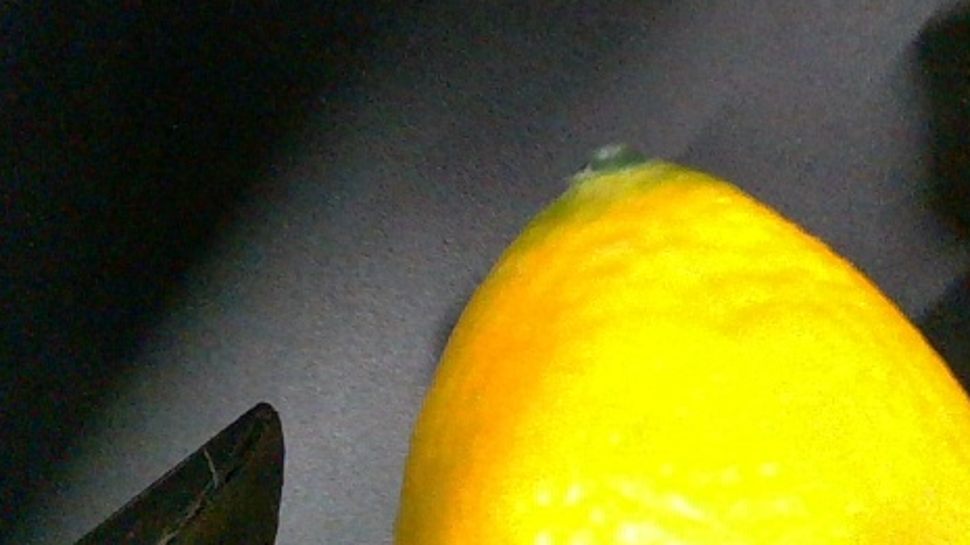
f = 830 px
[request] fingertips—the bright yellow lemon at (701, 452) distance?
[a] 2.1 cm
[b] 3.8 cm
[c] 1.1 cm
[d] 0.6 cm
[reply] [b] 3.8 cm
